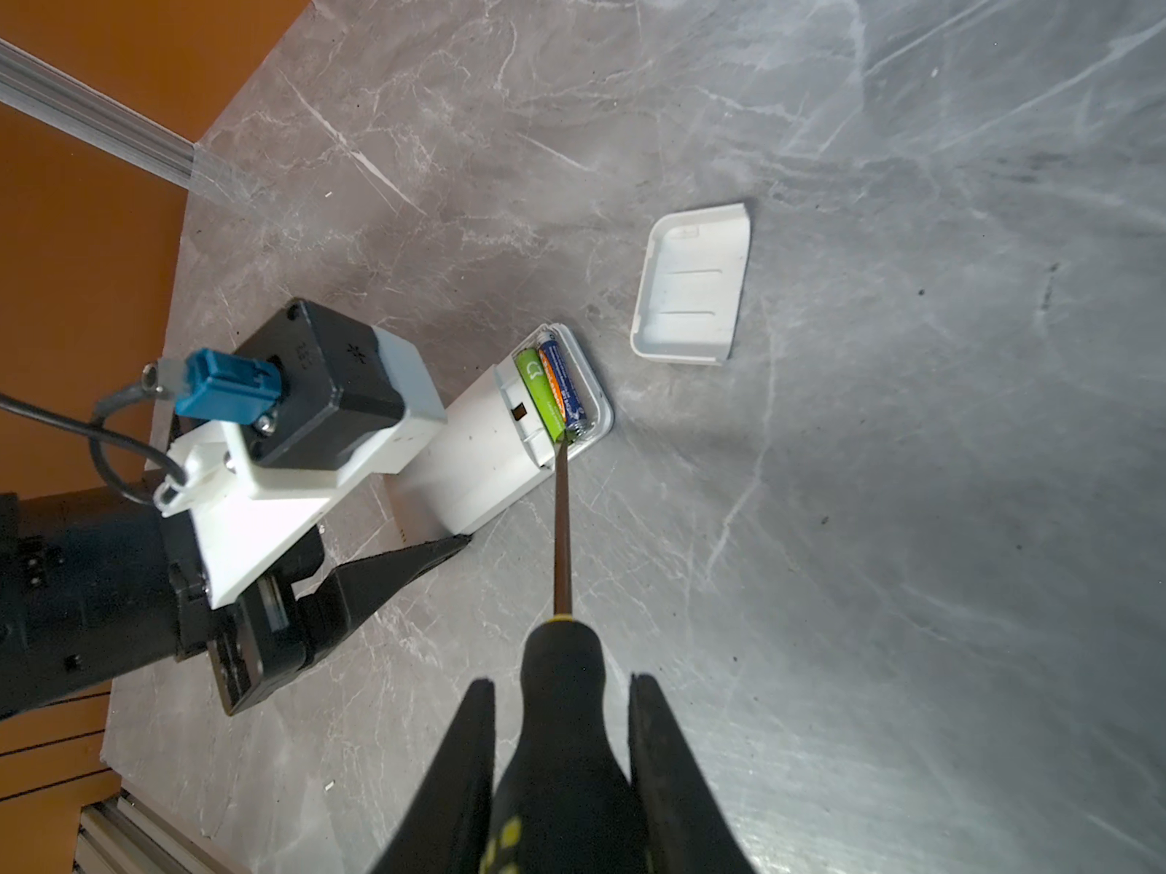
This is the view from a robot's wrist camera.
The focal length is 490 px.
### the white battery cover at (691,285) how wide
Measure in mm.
Around 40 millimetres.

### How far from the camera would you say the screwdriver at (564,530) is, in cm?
Around 14.3 centimetres.

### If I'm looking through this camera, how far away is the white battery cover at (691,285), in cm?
Around 19.4 centimetres.

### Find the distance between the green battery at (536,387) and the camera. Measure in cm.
Around 20.9 centimetres.

